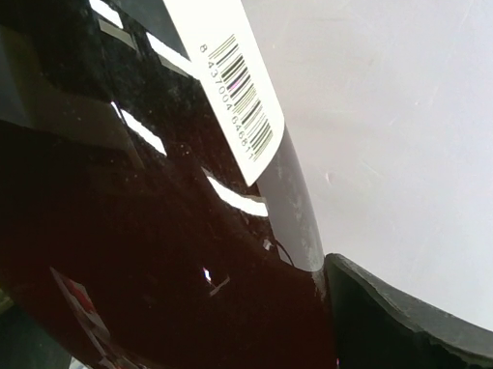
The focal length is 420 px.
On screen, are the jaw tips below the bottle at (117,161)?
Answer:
Yes.
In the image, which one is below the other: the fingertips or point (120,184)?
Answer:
The fingertips.
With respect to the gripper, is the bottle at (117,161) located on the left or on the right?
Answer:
Left.
